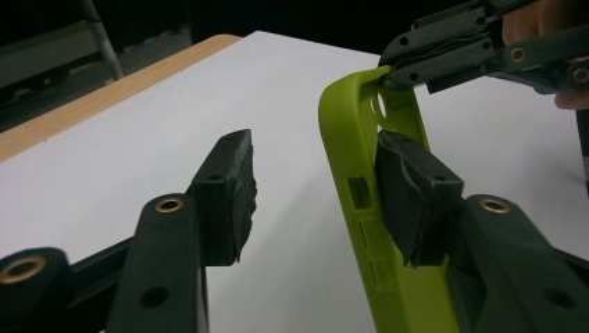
Based on this photo, what's the distance between the spot at pixel (x=336, y=164) and the spot at pixel (x=38, y=18)? Use centimeters. Reply in plain English.
My estimate is 215.3 centimetres.

is the spot at pixel (x=211, y=100) further away than 19 centimetres from cam
Reply YES or NO.
YES

Estimate the camera's range to the spot at pixel (x=418, y=39). Use centimeters. Reply in plain English.
Its depth is about 11.8 centimetres.

From the camera, how far is the spot at pixel (x=538, y=226)? Use centimeters. Reply in plain English.
24.7 centimetres from the camera.

How far off is the spot at pixel (x=498, y=129) from whoever took this picture? Use centimeters. Reply in plain English.
34.3 centimetres.

From this vantage point, how far off is the spot at pixel (x=336, y=164)? Use centimeters. Reply in plain English.
10.0 centimetres, roughly.

What is the distance between the camera and the spot at pixel (x=38, y=18)? Use centimeters. Reply in plain English.
It's roughly 157.6 centimetres from the lens.

